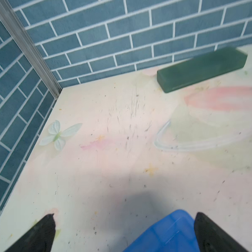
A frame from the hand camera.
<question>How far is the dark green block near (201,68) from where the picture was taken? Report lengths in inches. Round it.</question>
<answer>Somewhere near 15in.</answer>
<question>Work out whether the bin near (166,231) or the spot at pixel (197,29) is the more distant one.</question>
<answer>Probably the spot at pixel (197,29).</answer>
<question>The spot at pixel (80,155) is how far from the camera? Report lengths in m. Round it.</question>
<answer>Roughly 0.30m.</answer>
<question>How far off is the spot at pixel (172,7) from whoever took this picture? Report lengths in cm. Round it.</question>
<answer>Somewhere near 39cm.</answer>
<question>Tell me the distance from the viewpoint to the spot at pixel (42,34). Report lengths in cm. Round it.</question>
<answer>The depth is 44cm.</answer>
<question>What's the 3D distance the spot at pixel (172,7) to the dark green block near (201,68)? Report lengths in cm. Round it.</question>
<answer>It comes to 17cm.</answer>
